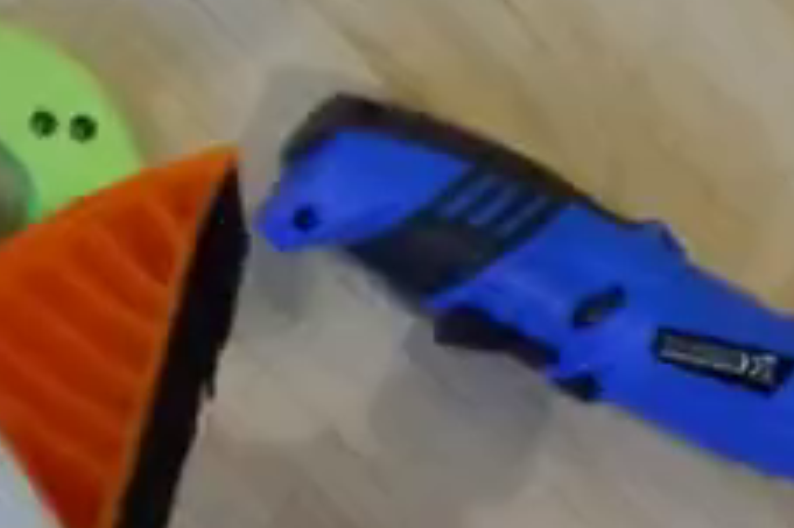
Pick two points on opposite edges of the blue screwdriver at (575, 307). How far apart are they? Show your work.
True size ≈ 4.8 cm
Opposite edges: (542, 376), (621, 216)
Size in the image = √((621 - 542)² + (376 - 216)²) = 178 px
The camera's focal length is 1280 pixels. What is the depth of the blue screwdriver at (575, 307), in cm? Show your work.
Depth = focal length × true size / size in the image = 1280 × 4.8 / 178 = 34.5 cm
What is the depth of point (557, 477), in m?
0.376
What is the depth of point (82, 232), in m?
0.154
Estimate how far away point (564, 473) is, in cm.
37.8
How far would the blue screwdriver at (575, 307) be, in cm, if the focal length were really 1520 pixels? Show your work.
Depth = focal length × true size / size in the image = 1520 × 4.8 / 178 = 41.0 cm
